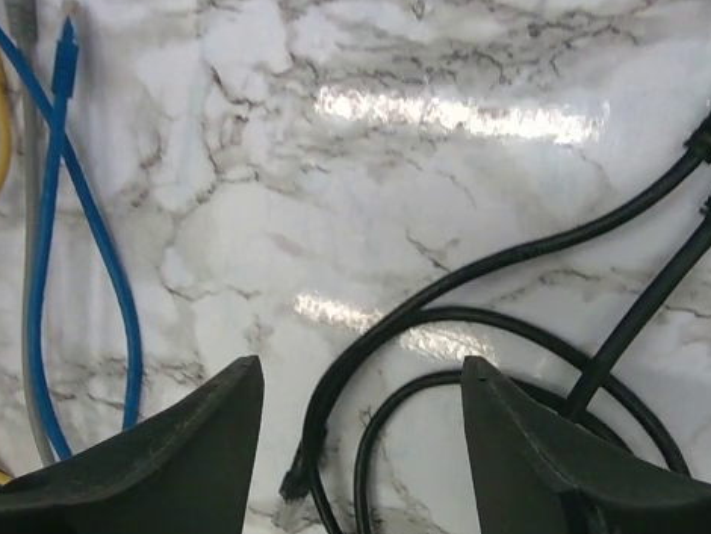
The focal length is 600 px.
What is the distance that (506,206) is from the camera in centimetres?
19.5

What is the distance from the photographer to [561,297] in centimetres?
18.8

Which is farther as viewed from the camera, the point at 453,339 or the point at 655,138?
the point at 453,339

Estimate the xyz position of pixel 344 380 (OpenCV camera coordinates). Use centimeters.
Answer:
(-0.4, 4.4, 22.6)

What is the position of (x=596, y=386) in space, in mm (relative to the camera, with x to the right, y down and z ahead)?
(73, 36, 174)

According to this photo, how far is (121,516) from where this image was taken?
0.234 feet

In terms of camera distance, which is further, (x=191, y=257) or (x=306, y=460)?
(x=191, y=257)

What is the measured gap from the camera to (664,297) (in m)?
0.17

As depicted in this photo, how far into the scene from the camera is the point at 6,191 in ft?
1.08

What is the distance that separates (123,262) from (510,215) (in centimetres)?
18.7

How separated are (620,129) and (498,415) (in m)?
0.11

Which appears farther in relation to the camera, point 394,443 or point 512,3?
point 394,443

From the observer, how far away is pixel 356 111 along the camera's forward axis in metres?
0.22

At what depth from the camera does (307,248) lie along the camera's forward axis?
23.5 centimetres

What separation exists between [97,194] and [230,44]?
0.10 m

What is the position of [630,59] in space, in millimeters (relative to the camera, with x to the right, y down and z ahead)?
(81, -61, 173)

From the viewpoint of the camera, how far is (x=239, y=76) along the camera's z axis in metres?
0.24

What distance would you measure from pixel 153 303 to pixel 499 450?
0.702 feet

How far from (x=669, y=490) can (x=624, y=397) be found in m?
0.12

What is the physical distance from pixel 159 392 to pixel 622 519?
265 mm

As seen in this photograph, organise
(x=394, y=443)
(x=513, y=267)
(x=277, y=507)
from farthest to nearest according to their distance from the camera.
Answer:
(x=277, y=507) → (x=394, y=443) → (x=513, y=267)

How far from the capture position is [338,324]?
0.23 meters

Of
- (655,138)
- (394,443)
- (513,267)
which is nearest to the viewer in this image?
(655,138)
